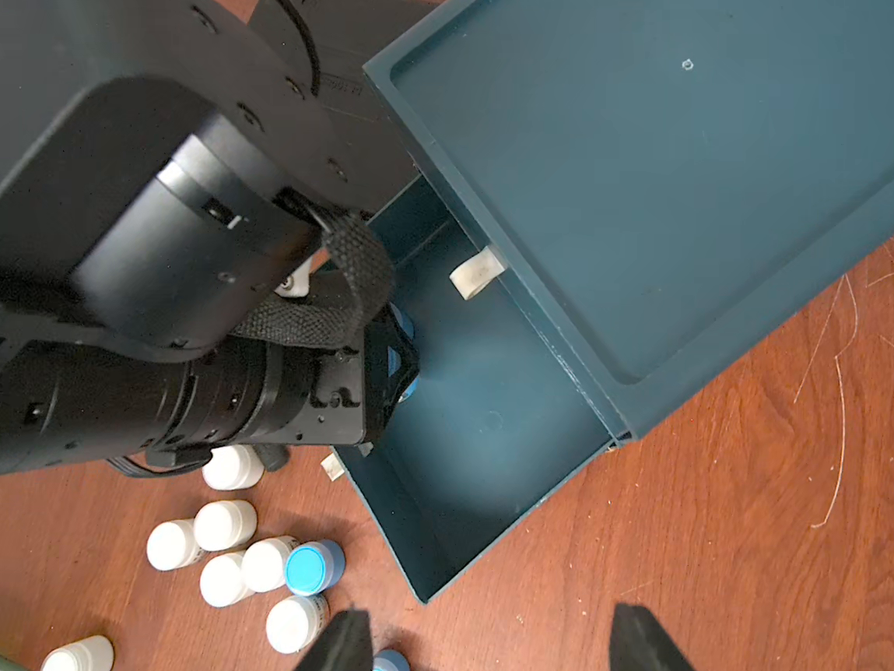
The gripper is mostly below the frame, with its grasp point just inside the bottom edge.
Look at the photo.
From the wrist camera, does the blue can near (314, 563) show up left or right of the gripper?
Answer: Left.
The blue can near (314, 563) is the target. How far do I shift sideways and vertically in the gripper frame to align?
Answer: 13.7 centimetres to the left, then 21.5 centimetres down.
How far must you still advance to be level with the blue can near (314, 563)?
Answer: ~21.2 centimetres.
